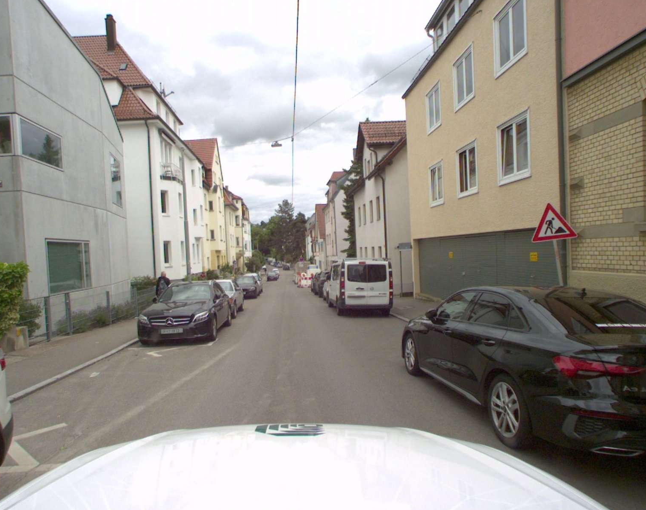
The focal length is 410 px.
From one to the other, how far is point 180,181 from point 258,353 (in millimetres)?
21828

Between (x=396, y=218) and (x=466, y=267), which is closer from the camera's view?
(x=466, y=267)

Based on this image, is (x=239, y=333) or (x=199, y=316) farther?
(x=239, y=333)

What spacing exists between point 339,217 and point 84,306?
1379 inches

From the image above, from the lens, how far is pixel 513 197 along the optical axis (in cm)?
1081

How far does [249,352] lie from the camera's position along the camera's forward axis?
8.12 metres

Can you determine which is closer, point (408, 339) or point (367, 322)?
point (408, 339)

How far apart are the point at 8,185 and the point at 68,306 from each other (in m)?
4.02

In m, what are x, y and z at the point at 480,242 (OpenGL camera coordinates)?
(4.68, 0.36, -13.08)

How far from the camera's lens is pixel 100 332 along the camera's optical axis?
35.6 ft

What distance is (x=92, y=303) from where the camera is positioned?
1398cm

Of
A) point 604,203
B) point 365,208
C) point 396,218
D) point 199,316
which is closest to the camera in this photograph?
point 604,203

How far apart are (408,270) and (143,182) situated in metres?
16.3

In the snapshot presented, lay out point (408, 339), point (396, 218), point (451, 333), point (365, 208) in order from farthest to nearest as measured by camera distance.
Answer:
point (365, 208) > point (396, 218) > point (408, 339) > point (451, 333)

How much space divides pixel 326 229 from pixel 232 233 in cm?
1377

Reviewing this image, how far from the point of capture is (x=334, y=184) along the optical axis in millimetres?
49239

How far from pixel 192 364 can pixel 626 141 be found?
818 centimetres

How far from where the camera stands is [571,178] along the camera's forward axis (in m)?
8.73

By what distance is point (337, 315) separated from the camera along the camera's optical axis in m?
14.9

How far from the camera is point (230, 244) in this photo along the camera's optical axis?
56.7m

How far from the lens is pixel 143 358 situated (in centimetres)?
787

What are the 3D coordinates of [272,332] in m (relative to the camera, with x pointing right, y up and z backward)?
(-1.39, -2.03, -10.83)

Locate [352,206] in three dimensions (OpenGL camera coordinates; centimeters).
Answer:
(249, 446, -3905)
